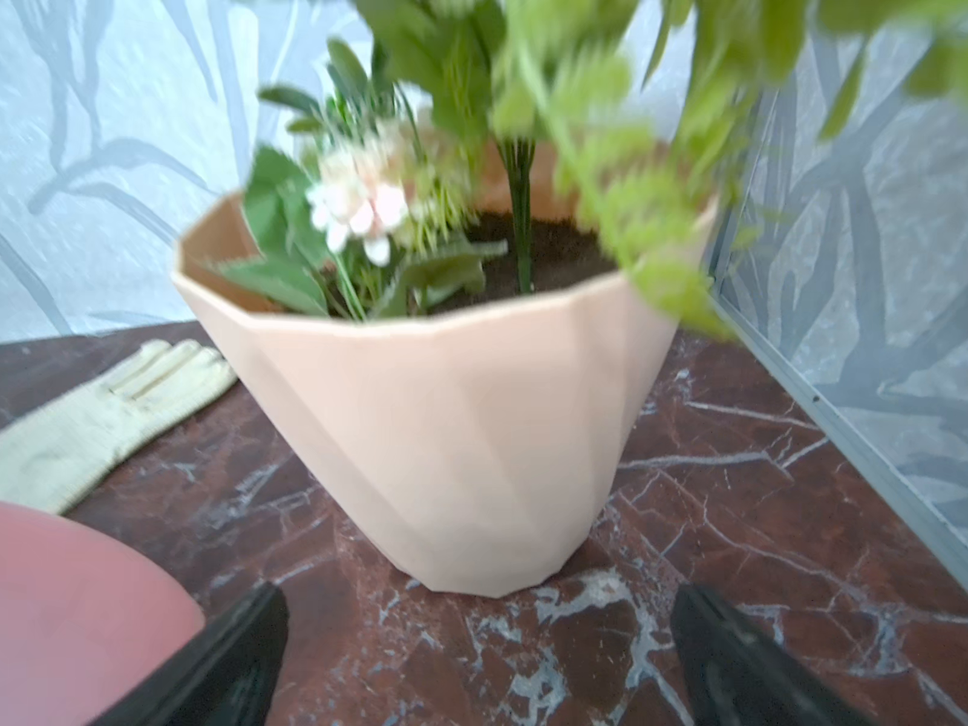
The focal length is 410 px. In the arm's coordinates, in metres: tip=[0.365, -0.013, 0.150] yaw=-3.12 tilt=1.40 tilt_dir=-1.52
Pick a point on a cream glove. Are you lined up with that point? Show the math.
Cream glove: at (87, 415)
Going straight down, the gripper lands: below the picture
Error right in the picture ≈ -0.370 m
Error up in the picture ≈ 0.216 m
Picture right, in the arm's axes = (cos(yaw), sin(yaw)) = (cos(-3.12), sin(-3.12)) = (-1.000, -0.022)
Picture up, in the arm's axes = (-sin(yaw), cos(yaw)) = (0.022, -1.000)
Move = error right × picture right + error up × picture up = -0.370 × (-1.000, -0.022) + 0.216 × (0.022, -1.000) = (0.375, -0.208) m
New position = tip + move = (0.365, -0.013) + (0.375, -0.208) = (0.740, -0.221) m
Length of the move = √(0.375² + (-0.208)²) = 0.429 m
Lined up (within 0.02 m)? 0.429 ≥ 0.02, so no
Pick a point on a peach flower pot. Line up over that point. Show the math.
Peach flower pot: at (465, 439)
Going straight down, the gripper lands: below the picture
Error right in the picture ≈ -0.002 m
Error up in the picture ≈ 0.034 m
Picture right, in the arm's axes = (cos(yaw), sin(yaw)) = (cos(-3.12), sin(-3.12)) = (-1.000, -0.022)
Picture up, in the arm's axes = (-sin(yaw), cos(yaw)) = (0.022, -1.000)
Move = error right × picture right + error up × picture up = -0.002 × (-1.000, -0.022) + 0.034 × (0.022, -1.000) = (0.003, -0.034) m
New position = tip + move = (0.365, -0.013) + (0.003, -0.034) = (0.368, -0.047) m
Length of the move = √(0.003² + (-0.034)²) = 0.034 m
Lined up before the move (within 0.02 m)? 0.034 ≥ 0.02, so no
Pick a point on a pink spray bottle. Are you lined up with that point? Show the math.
Pink spray bottle: at (24, 596)
Going straight down, the gripper lands: below the picture
Error right in the picture ≈ -0.171 m
Error up in the picture ≈ 0.023 m
Picture right, in the arm's axes = (cos(yaw), sin(yaw)) = (cos(-3.12), sin(-3.12)) = (-1.000, -0.022)
Picture up, in the arm's axes = (-sin(yaw), cos(yaw)) = (0.022, -1.000)
Move = error right × picture right + error up × picture up = -0.171 × (-1.000, -0.022) + 0.023 × (0.022, -1.000) = (0.172, -0.019) m
New position = tip + move = (0.365, -0.013) + (0.172, -0.019) = (0.537, -0.032) m
Length of the move = √(0.172² + (-0.019)²) = 0.173 m
Lined up (within 0.02 m)? 0.173 ≥ 0.02, so no
